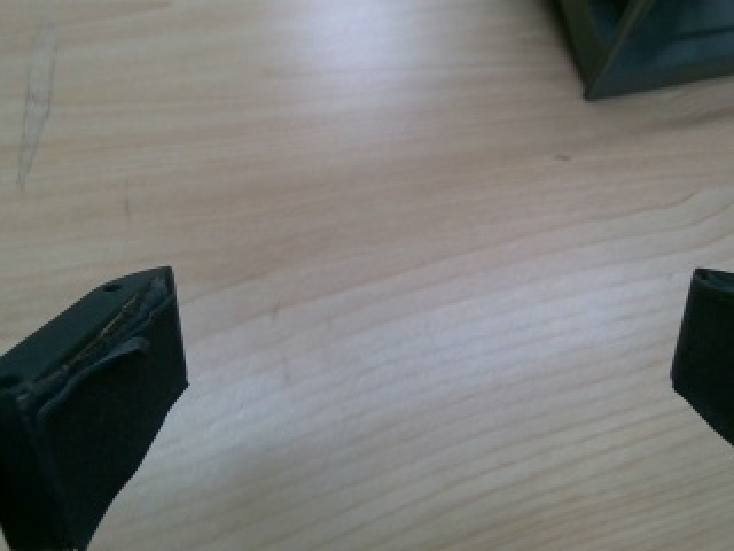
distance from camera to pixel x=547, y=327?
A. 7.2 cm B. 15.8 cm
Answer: B
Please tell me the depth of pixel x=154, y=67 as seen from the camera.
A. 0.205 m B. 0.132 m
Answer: A
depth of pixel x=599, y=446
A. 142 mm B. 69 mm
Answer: A
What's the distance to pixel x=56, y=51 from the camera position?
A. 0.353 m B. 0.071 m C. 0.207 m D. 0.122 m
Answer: C
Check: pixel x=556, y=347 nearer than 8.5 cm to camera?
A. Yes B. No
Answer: B
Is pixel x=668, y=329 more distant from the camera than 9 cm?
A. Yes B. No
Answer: A
